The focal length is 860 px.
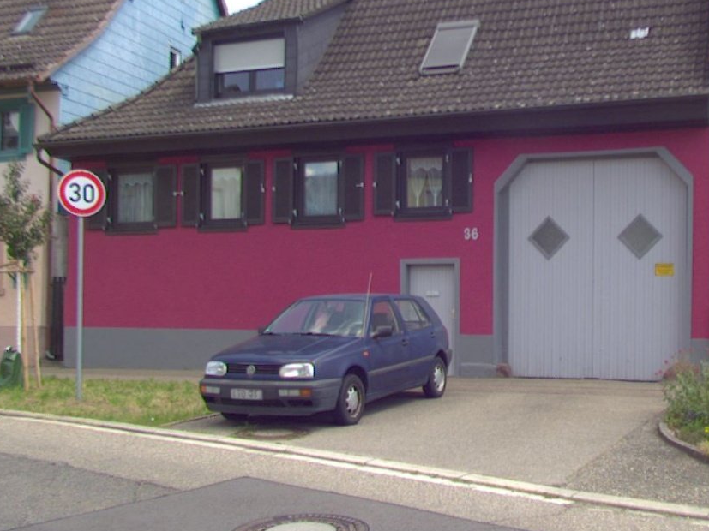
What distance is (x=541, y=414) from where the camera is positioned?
983cm

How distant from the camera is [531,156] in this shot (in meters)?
14.2

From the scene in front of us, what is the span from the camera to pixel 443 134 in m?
14.4

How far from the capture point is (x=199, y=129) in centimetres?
1644

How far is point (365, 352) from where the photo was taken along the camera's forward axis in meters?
9.78

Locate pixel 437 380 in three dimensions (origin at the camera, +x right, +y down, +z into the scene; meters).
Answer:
(1.15, 1.52, 11.51)

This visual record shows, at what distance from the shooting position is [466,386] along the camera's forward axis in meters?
13.3

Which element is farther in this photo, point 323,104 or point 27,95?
point 27,95

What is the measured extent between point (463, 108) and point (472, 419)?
20.8 ft

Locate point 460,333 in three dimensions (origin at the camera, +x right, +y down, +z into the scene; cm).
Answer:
(184, 114, 1456)

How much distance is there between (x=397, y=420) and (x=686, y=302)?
19.9 feet

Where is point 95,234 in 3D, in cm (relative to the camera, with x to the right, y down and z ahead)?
(-522, -62, 1829)

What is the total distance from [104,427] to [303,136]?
280 inches

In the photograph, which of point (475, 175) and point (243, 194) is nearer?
point (475, 175)

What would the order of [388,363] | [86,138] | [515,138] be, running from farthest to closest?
1. [86,138]
2. [515,138]
3. [388,363]

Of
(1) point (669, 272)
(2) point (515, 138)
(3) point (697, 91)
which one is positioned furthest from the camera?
(2) point (515, 138)

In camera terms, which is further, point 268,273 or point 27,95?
point 27,95

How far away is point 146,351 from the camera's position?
17.5 m

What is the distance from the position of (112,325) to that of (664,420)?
39.6ft

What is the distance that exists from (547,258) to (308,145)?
476 cm

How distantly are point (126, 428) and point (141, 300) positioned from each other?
801cm

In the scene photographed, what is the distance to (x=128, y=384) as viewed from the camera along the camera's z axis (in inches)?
574

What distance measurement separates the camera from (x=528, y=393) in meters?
12.1
